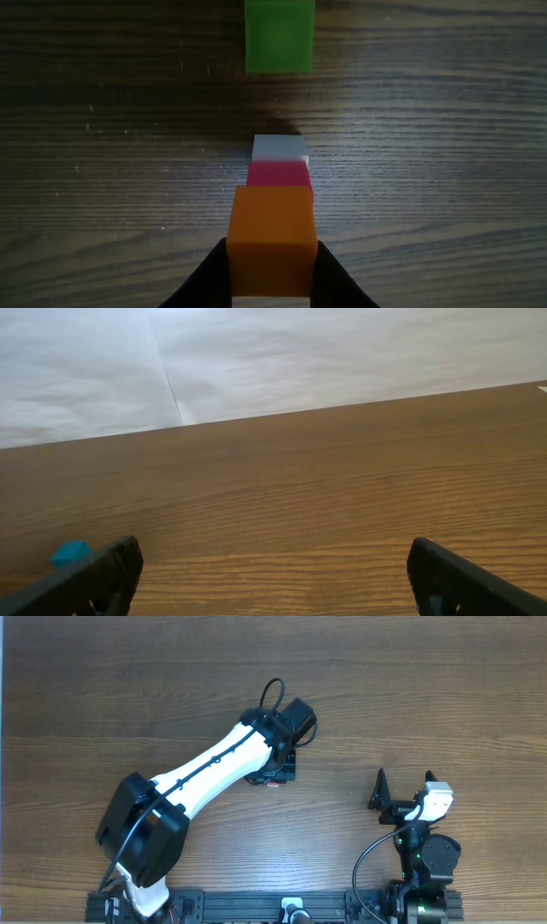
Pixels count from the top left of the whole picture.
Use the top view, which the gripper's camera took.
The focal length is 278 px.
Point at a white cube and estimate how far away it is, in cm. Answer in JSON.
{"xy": [280, 147], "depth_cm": 13.5}
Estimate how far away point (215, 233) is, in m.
0.174
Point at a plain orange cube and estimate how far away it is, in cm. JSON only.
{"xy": [273, 226], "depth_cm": 8.5}
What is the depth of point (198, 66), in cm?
13.4
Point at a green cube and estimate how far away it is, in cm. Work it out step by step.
Position in the image: (280, 34)
Endpoints: (245, 36), (313, 36)
Size in the image = 313 - 245 = 68 px
Actual size ≈ 2.5 cm
Depth = focal length · actual size / size in the image = 278 · 2.5 / 68 = 10.2 cm
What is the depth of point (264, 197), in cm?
9.5
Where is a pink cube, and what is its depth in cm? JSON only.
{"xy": [280, 174], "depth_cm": 11.5}
